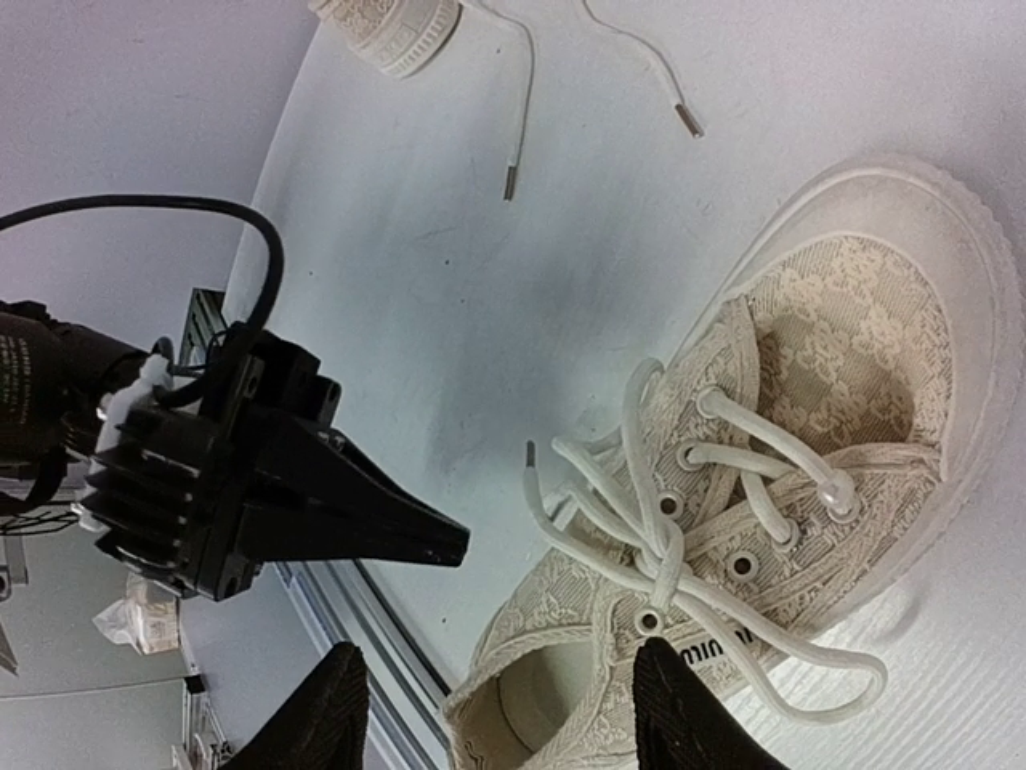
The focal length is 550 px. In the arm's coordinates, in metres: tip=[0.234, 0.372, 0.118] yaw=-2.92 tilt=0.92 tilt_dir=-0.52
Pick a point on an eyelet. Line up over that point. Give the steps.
Eyelet: pixel (743, 568)
Spot straight below the gripper: (514, 662)
Gap right in the picture ≈ 0.018 m
Gap up in the picture ≈ 0.006 m
Picture right, in the arm's axes = (cos(yaw), sin(yaw)) = (cos(-2.92), sin(-2.92)) = (-0.976, -0.220)
Picture up, in the arm's axes = (-sin(yaw), cos(yaw)) = (0.220, -0.976)
Move = gap right · picture right + gap up · picture up = 0.018 · (-0.976, -0.220) + 0.006 · (0.220, -0.976) = (-0.016, -0.010) m
New position = tip + move = (0.234, 0.372) + (-0.016, -0.010) = (0.218, 0.362) m
Length of the move = √((-0.016)² + (-0.010)²) = 0.019 m
Lined up before moving (within 0.02 m)? 0.019 < 0.02, so yes
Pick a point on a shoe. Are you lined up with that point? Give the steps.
Shoe: pixel (778, 472)
Spot straight below the gripper: (514, 662)
Gap right in the picture ≈ 0.028 m
Gap up in the picture ≈ 0.032 m
Picture right, in the arm's axes = (cos(yaw), sin(yaw)) = (cos(-2.92), sin(-2.92)) = (-0.976, -0.220)
Picture up, in the arm's axes = (-sin(yaw), cos(yaw)) = (0.220, -0.976)
Move = gap right · picture right + gap up · picture up = 0.028 · (-0.976, -0.220) + 0.032 · (0.220, -0.976) = (-0.020, -0.037) m
New position = tip + move = (0.234, 0.372) + (-0.020, -0.037) = (0.214, 0.335) m
Length of the move = √((-0.020)² + (-0.037)²) = 0.042 m
Lined up (within 0.02 m)? 0.042 ≥ 0.02, so no
